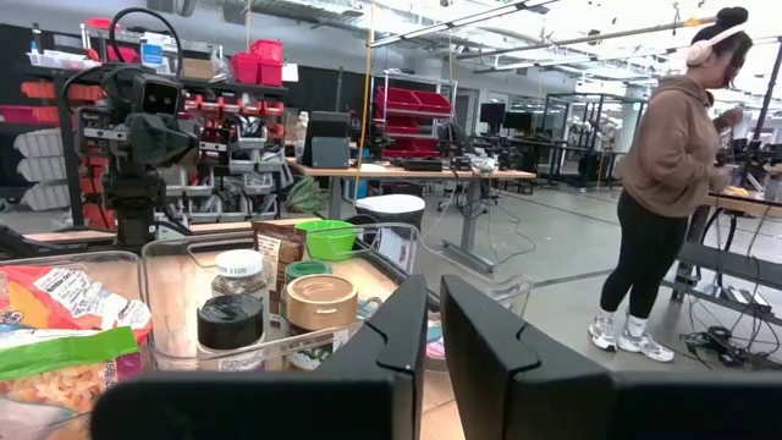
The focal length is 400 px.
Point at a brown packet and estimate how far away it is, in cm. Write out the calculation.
Position in the image: (277, 240)
Edge pixels: (271, 313), (279, 225)
Span in the image = √((279 − 271)² + (313 − 225)²) = 88 px
True span ≈ 10.8 cm
Distance from the camera = focal length × true span ÷ span in the image = 400 × 10.8 ÷ 88 = 49.1 cm
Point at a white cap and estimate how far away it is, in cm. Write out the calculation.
Position in the image: (240, 263)
Edge pixels: (215, 263), (262, 263)
Span in the image = 262 − 215 = 47 px
True span ≈ 4.3 cm
Distance from the camera = focal length × true span ÷ span in the image = 400 × 4.3 ÷ 47 = 36.6 cm
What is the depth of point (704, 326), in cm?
239.9
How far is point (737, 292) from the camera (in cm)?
224.5
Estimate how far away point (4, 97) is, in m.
3.277
